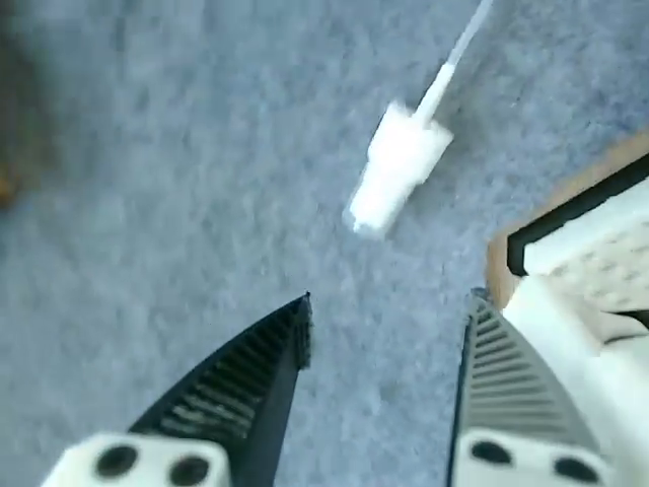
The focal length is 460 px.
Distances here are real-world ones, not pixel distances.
The distance separating the spot at <635, 113> and the spot at <126, 127> is roughly 18.0 cm.
From the camera's viewpoint, the farther of the spot at <579, 73> and the spot at <254, 315> is the spot at <254, 315>.
The depth at the spot at <139, 166> is 17.8 cm.
Of the spot at <272, 389> and the spot at <234, 60>, nearest the camera position is the spot at <272, 389>.
The spot at <635, 113> is at a depth of 15.4 cm.
Measured from the camera, the spot at <126, 127> is 17.2 cm away.
